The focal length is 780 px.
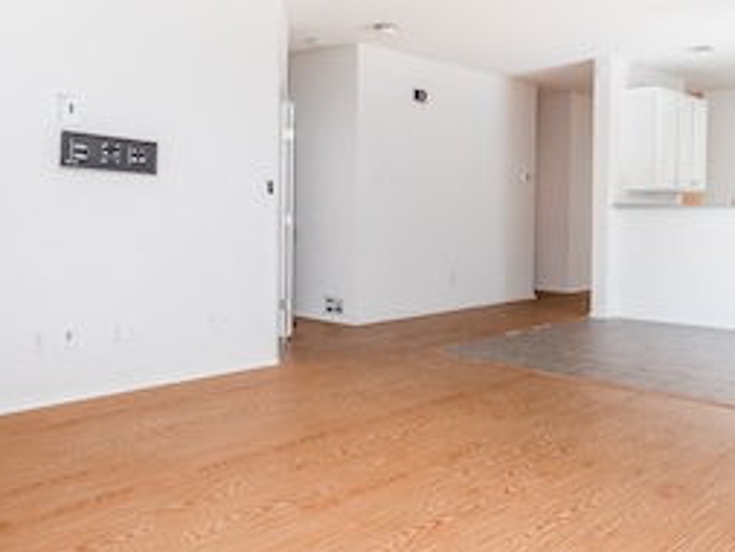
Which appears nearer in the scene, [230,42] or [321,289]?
[230,42]

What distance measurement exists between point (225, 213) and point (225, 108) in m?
0.68

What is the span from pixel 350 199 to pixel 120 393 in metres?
3.21

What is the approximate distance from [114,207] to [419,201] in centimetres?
390

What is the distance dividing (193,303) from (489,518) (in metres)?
2.62

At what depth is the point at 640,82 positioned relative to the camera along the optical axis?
8.19 m

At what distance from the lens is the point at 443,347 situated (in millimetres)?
6092

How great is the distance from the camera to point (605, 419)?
4127 mm

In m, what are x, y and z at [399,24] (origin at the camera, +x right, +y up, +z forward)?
(0.24, 2.07, 6.24)

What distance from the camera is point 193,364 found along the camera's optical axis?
4860mm

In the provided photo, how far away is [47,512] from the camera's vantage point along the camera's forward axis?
108 inches

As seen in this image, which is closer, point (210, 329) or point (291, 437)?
point (291, 437)

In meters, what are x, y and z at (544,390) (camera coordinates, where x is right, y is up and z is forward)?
(1.03, -0.66, 4.73)

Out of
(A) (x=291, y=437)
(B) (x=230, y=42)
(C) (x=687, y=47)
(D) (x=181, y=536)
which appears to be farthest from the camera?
(C) (x=687, y=47)

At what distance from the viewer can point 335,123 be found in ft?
23.2

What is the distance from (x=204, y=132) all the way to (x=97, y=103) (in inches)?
30.7

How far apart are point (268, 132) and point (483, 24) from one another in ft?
7.23

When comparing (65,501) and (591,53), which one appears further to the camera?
(591,53)

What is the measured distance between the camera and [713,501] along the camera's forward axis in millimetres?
3030

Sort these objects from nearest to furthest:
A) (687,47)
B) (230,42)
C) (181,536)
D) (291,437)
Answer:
(181,536), (291,437), (230,42), (687,47)

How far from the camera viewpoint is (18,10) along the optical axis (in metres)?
3.79

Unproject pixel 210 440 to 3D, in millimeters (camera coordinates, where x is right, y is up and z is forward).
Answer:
(-746, -751, 3636)

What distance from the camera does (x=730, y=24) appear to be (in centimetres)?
630
